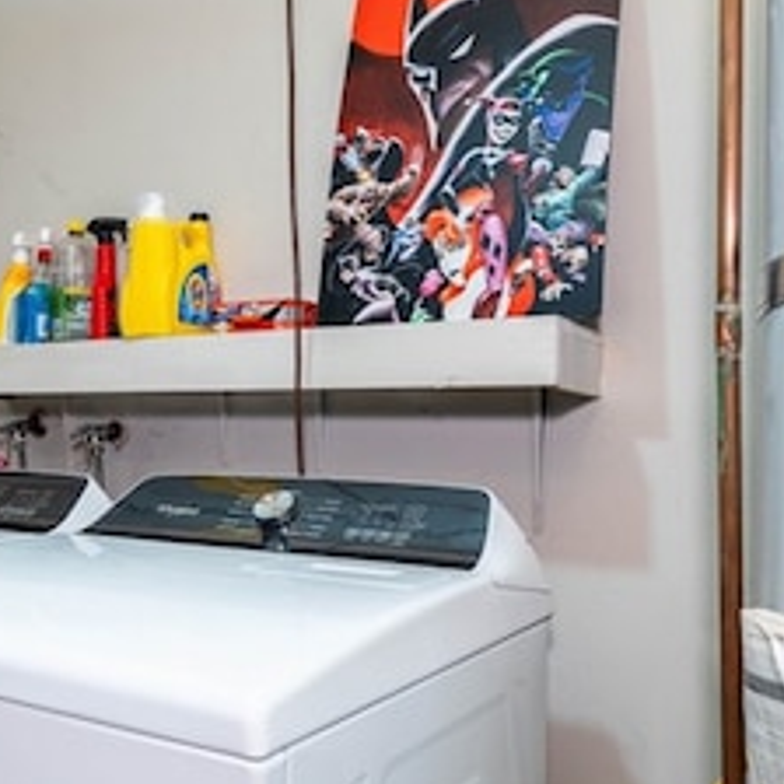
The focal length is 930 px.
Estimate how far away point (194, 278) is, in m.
1.759
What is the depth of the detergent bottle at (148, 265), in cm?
176.2
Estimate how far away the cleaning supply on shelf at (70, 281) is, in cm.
197.6
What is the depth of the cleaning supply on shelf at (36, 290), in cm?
195.2
